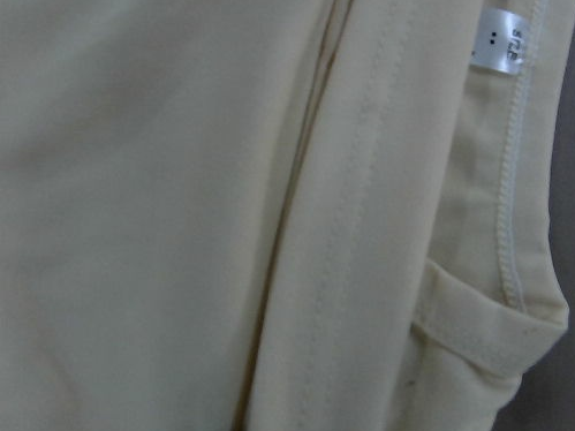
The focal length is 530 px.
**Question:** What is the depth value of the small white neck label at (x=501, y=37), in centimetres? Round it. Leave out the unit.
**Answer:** 17

